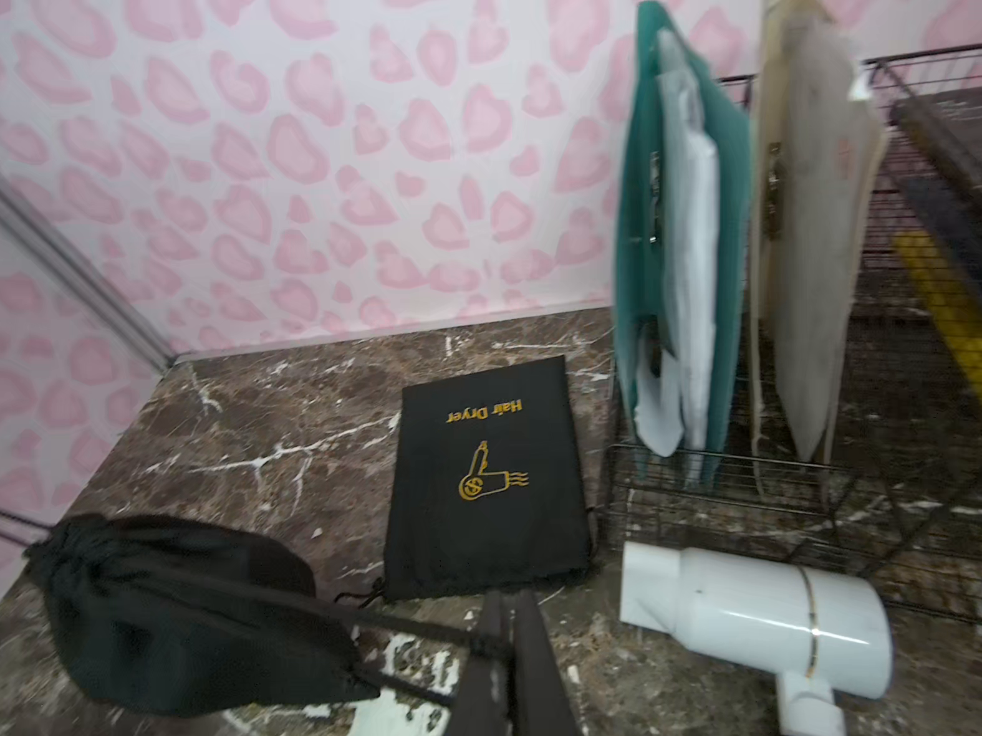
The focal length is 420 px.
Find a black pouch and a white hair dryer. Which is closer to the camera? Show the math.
Black pouch: at (486, 512), depth ≈ 42.1 cm
White hair dryer: at (794, 621), depth ≈ 26.7 cm
Compare the depths: 26.7 < 42.1
Answer: white hair dryer
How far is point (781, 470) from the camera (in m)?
0.39
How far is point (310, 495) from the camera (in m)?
0.48
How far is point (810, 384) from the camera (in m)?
0.30
